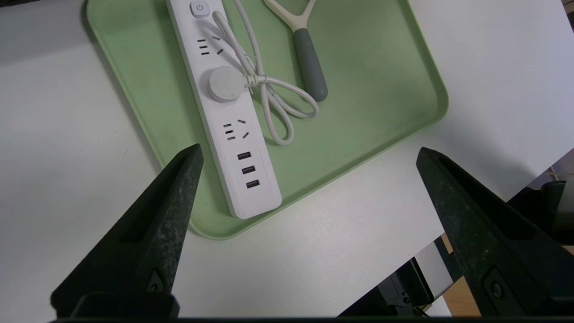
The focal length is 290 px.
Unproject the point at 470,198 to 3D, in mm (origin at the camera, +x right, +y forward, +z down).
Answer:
(58, 91, 11)

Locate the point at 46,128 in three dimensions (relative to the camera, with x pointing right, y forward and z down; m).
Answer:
(-0.209, 0.249, -0.030)

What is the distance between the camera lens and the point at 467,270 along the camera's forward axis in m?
0.091

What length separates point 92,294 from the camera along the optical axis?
6.1cm

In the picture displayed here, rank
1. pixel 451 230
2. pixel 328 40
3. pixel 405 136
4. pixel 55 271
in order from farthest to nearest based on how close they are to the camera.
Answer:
pixel 405 136 > pixel 328 40 > pixel 55 271 > pixel 451 230

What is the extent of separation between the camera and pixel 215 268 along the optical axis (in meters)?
0.286

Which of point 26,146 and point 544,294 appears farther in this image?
point 26,146

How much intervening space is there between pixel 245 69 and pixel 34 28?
188mm

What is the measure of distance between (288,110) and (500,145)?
0.365 meters

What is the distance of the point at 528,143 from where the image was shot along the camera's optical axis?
18.85 inches

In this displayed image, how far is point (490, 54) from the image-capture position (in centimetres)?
46.8

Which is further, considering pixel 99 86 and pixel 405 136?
pixel 405 136

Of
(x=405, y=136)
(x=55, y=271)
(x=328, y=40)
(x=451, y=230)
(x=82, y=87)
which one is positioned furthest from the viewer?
(x=405, y=136)

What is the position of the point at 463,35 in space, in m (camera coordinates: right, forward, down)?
(0.279, 0.450, -0.201)

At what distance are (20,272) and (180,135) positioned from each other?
16.9cm

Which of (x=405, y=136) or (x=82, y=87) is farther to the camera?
(x=405, y=136)

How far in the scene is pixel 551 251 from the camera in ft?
0.236

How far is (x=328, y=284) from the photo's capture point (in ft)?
1.075

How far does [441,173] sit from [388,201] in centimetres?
27.8

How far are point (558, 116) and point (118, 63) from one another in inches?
27.22

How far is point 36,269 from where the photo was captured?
237 millimetres

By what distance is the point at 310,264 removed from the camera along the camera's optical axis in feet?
1.057

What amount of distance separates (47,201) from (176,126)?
12.4cm
